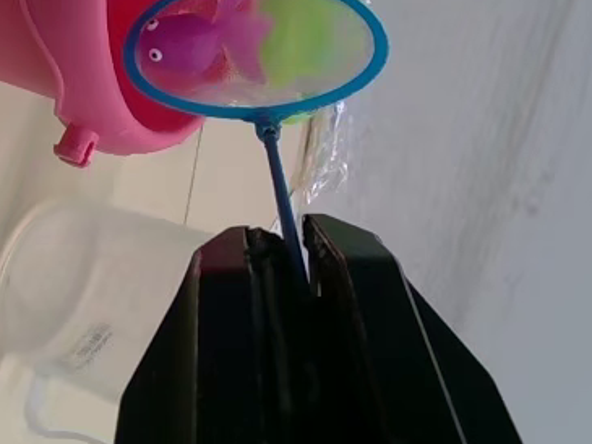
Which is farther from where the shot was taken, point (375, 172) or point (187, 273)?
point (375, 172)

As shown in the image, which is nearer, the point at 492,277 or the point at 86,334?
the point at 86,334

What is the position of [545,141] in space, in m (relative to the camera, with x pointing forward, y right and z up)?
(0.791, 0.302, 0.099)

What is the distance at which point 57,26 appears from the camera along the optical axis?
0.13 m

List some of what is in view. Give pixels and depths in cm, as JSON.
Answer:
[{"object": "pink fish", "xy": [187, 44], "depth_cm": 16.3}]

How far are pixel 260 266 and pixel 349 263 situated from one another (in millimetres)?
13

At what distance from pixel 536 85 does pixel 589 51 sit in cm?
6.8

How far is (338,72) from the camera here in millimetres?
172

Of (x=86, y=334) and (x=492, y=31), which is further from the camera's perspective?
(x=492, y=31)

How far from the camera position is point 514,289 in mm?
846

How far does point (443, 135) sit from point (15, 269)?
2.068ft

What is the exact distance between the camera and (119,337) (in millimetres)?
285

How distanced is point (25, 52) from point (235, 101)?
52mm

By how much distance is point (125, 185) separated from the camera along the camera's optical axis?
378 millimetres

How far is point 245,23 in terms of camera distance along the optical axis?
0.17 m

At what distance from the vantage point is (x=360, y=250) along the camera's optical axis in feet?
0.25

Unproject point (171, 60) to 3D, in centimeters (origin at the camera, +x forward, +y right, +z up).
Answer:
(15.9, -3.2, 4.1)

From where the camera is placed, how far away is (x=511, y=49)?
0.77 m
